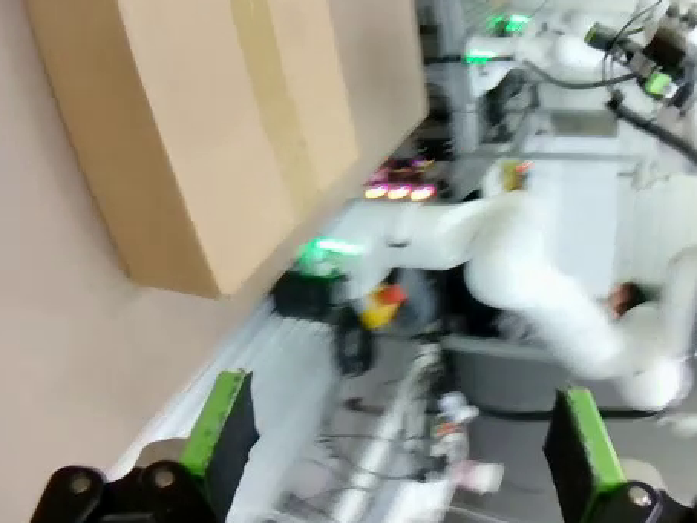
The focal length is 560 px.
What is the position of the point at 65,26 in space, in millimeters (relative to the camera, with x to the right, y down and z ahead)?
(-189, -154, 314)

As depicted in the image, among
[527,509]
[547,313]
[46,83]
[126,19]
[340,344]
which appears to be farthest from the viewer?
[527,509]

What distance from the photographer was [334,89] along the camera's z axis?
1.676ft

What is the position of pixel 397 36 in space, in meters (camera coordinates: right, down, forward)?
(0.082, -0.381, 0.887)

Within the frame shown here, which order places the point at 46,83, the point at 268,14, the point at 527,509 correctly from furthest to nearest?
the point at 527,509, the point at 268,14, the point at 46,83

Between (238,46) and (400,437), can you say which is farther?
(400,437)

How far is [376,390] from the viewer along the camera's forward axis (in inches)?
48.84

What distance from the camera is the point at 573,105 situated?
8.950 feet

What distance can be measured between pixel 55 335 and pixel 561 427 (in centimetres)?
37.6

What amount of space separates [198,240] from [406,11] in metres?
0.714

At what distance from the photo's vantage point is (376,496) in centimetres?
103.6

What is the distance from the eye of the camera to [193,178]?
35.8cm

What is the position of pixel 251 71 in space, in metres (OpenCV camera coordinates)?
(-0.073, -0.143, 0.399)

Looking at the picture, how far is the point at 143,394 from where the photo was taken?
0.468m

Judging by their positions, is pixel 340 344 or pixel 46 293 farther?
pixel 340 344

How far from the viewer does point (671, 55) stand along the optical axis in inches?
21.10

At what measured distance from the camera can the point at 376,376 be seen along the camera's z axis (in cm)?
124.7

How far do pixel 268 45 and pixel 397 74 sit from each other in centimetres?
52.2

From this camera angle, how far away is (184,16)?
332 millimetres

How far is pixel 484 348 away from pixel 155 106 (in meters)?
1.007

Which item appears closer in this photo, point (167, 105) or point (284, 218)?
point (167, 105)

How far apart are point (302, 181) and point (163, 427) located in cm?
40.1

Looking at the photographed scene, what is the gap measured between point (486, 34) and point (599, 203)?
0.782m
